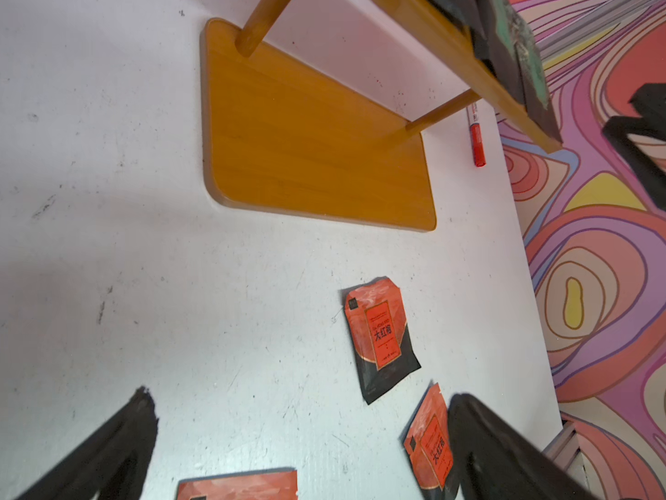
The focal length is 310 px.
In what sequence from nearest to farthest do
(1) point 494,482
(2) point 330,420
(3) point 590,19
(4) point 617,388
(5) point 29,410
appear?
(1) point 494,482 < (5) point 29,410 < (2) point 330,420 < (4) point 617,388 < (3) point 590,19

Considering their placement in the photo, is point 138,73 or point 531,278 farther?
point 531,278

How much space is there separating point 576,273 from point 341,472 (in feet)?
2.144

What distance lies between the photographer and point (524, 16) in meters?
0.647

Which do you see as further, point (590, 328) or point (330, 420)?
point (590, 328)

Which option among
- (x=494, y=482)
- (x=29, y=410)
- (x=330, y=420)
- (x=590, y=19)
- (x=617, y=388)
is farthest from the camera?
(x=590, y=19)

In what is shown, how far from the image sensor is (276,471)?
19.5 centimetres

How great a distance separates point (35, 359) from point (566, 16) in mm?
946

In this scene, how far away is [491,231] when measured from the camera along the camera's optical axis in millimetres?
549

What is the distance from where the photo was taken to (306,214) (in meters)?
0.245

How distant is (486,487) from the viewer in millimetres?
87

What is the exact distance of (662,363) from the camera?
1.902ft

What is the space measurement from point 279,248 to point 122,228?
104 mm

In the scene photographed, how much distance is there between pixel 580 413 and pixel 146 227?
81.0 centimetres

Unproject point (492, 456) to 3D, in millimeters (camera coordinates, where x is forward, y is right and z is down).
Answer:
(81, 38, 47)

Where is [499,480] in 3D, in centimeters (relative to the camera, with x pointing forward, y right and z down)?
(8.0, 3.9, 5.2)

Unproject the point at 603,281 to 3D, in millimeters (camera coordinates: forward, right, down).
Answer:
(638, 505, 54)

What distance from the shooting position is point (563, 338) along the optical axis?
67.4 centimetres

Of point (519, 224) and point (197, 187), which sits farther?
point (519, 224)

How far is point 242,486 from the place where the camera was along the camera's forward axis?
0.577 ft

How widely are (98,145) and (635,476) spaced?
0.881 metres

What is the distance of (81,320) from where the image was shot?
0.136 m

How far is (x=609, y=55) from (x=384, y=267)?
27.95 inches
